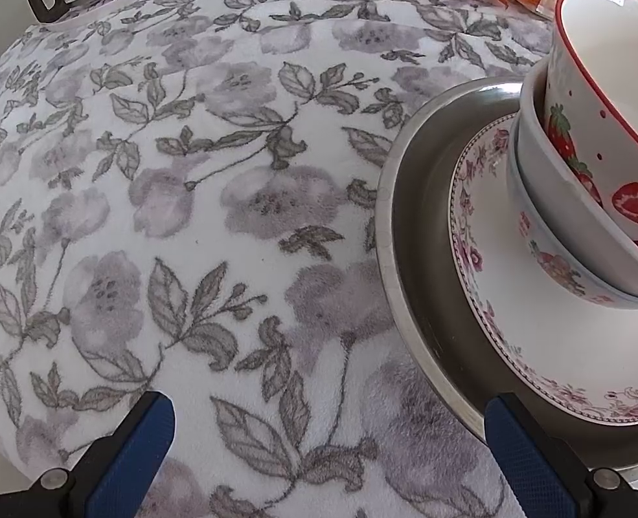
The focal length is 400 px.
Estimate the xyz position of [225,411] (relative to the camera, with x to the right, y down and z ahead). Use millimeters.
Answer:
(-51, 81, 198)

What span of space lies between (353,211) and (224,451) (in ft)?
0.524

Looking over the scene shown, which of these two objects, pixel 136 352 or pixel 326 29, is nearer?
pixel 136 352

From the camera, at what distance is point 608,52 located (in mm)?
120

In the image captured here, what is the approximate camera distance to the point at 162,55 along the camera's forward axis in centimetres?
33.4

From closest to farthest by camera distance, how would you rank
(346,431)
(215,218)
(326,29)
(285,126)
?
(346,431)
(215,218)
(285,126)
(326,29)

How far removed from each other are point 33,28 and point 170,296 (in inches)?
24.06

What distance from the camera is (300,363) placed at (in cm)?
20.7

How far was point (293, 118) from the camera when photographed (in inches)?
11.12

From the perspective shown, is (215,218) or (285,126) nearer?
(215,218)

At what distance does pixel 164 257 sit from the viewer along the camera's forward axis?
0.792ft

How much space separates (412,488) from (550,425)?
0.261 ft

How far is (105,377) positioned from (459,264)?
0.682ft

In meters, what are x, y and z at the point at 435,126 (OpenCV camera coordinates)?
(0.062, -0.072, 0.198)

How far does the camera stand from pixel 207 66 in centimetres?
31.7

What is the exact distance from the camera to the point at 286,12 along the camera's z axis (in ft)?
1.143

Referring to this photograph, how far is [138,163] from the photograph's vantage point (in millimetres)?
277

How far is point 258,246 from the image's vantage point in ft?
0.784

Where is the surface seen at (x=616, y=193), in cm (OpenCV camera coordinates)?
(8.6, -2.1, 9.1)

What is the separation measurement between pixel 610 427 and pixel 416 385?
10.4cm

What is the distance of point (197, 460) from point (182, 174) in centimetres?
18.9

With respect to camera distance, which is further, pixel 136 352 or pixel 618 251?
pixel 136 352

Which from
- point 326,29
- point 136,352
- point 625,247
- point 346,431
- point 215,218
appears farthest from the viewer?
point 326,29
